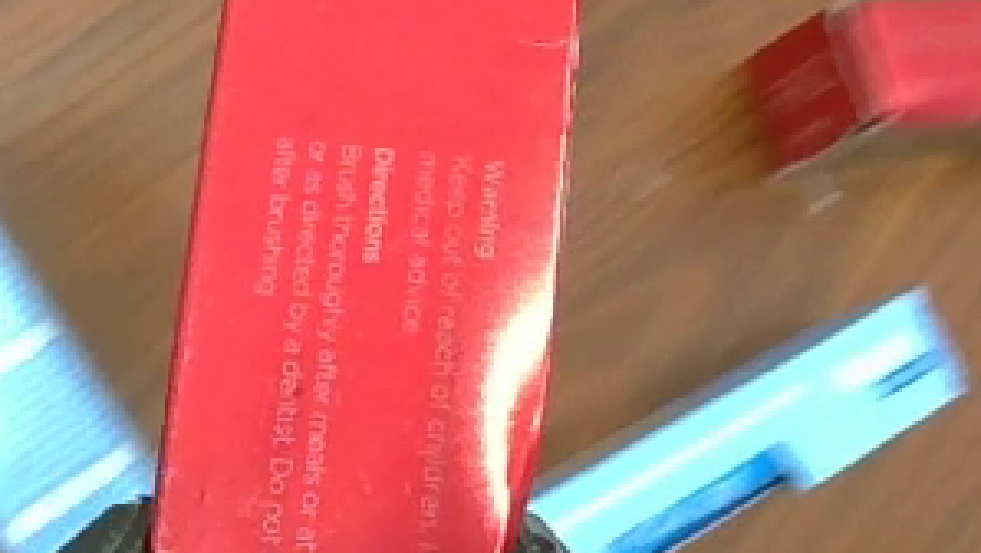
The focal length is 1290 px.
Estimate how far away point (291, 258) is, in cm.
13.3
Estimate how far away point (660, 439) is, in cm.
31.4
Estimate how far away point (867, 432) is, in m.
0.342
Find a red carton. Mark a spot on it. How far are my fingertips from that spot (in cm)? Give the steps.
Where the fingertips would meet: pixel (325, 542), depth ≈ 14.8 cm
Red carton: pixel (363, 320), depth ≈ 13.1 cm
Ahead = object depth - fingertip depth = 13.1 - 14.8 = -1.7 cm
Right of the fingertips ≈ 0.5 cm
Down from the fingertips ≈ -2.5 cm
Distance = √(ahead² + right² + down²) = √((-1.7)² + 0.5² + (-2.5)²) = 3.1 cm
